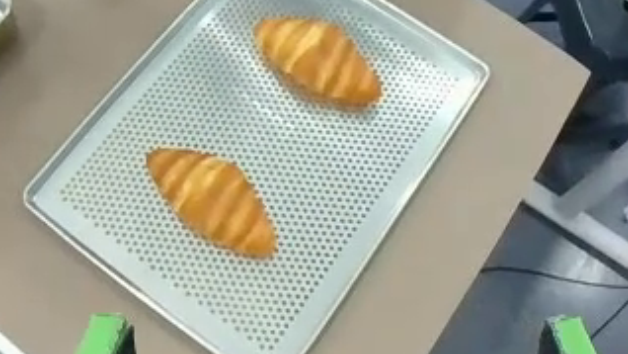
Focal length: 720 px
If only a small patch of counter is free, is the croissant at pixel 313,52 the worse one to put there rather than the perforated metal tray at pixel 334,175?
no
A tally swapped the sizes of the two items. Which item, the croissant or the perforated metal tray at pixel 334,175, did it record as the large one?
the croissant
